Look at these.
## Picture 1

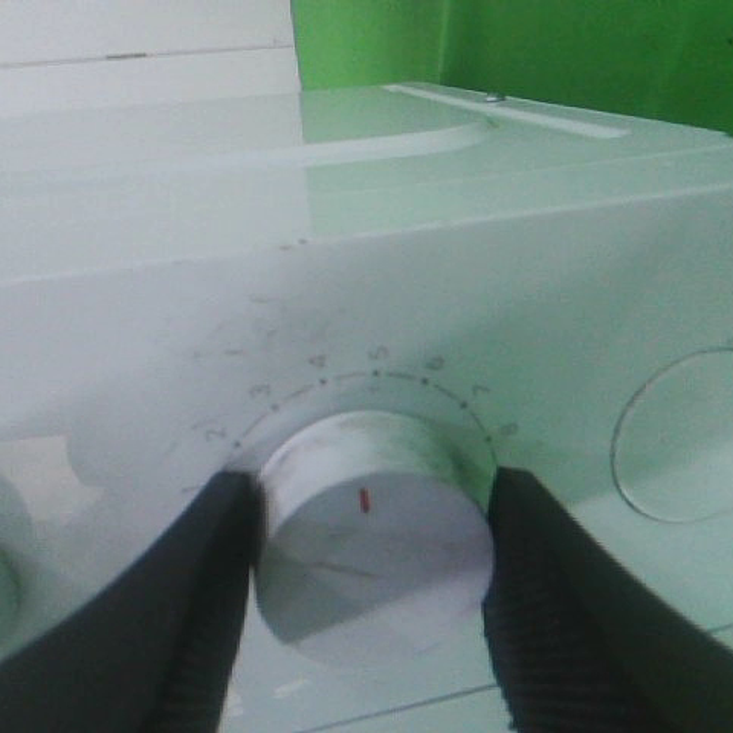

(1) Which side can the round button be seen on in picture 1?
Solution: right
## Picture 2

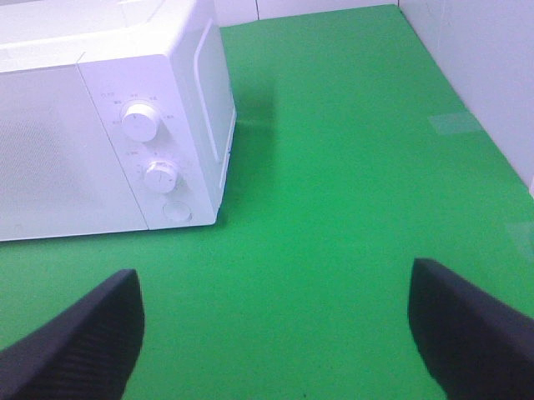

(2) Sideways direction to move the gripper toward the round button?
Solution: left
